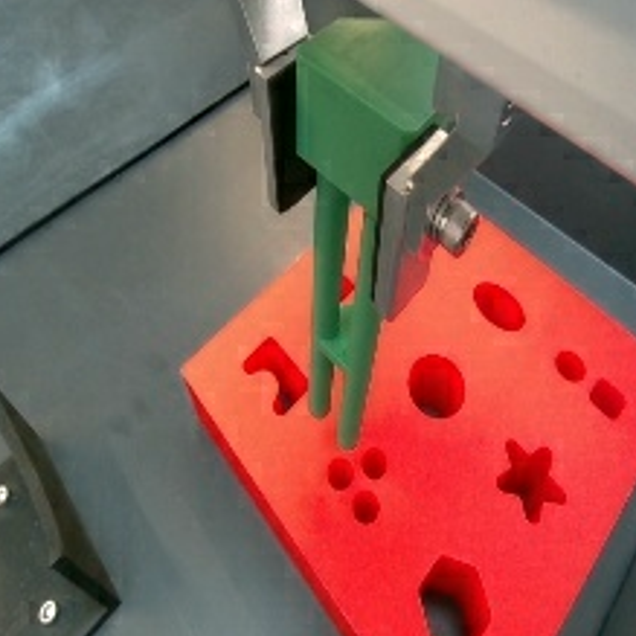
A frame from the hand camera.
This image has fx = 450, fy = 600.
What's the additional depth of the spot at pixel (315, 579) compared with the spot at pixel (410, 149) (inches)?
5.0
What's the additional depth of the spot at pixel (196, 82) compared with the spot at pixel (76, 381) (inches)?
5.9
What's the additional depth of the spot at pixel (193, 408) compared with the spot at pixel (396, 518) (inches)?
3.6
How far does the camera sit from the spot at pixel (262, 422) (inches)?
10.8
